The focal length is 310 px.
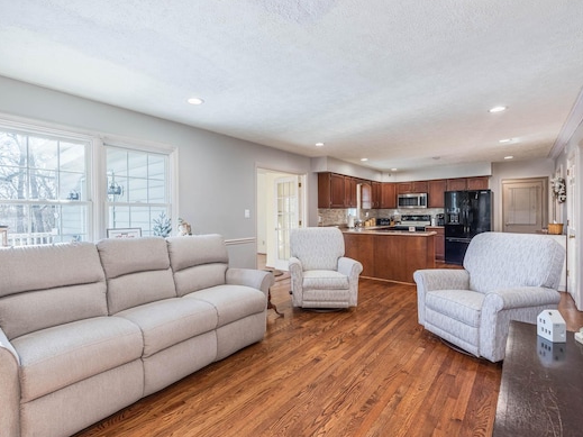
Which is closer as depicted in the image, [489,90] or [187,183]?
[489,90]

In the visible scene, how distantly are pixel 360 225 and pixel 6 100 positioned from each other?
662 cm

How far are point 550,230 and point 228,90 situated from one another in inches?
210

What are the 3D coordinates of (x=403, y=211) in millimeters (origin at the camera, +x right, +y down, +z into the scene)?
(3079, -189, 8755)

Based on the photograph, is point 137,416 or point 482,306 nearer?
point 137,416

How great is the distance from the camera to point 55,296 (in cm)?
206

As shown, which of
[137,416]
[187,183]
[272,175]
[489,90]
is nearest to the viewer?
[137,416]

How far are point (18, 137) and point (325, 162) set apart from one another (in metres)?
4.72

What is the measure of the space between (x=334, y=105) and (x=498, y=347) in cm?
261

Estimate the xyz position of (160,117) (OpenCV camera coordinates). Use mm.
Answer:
(-1575, -1207, 3664)

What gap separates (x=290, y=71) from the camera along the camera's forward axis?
252 cm

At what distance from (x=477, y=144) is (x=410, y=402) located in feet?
15.0

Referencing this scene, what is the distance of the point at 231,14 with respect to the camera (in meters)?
1.78

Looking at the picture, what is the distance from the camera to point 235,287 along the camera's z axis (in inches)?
117

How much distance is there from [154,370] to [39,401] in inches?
24.7

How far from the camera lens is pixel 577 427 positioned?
0.89 m

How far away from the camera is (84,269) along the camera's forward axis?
2.27 meters

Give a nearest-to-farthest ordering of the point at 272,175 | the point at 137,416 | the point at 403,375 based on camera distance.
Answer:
the point at 137,416, the point at 403,375, the point at 272,175

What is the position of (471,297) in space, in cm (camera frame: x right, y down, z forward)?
(159, 70, 285)

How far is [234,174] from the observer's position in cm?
465

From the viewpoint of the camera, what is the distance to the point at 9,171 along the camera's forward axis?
2.64 meters

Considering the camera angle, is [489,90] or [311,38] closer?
[311,38]

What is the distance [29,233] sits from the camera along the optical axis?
276 centimetres
